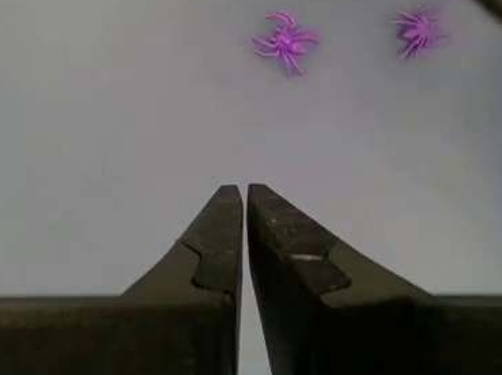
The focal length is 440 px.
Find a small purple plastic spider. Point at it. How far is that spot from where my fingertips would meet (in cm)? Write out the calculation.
Where the fingertips would meet: at (241, 213), depth ≈ 10.9 cm
Small purple plastic spider: at (283, 44), depth ≈ 21.3 cm
Forward = object depth − fingertip depth = 21.3 − 10.9 = 10.4 cm
Right of the fingertips ≈ 3.0 cm
Down from the fingertips ≈ -6.4 cm
Distance = √(forward² + right² + down²) = √(10.4² + 3.0² + (-6.4)²) = 12.6 cm
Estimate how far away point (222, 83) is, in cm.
20.9
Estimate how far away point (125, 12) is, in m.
0.201
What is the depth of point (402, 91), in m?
0.226
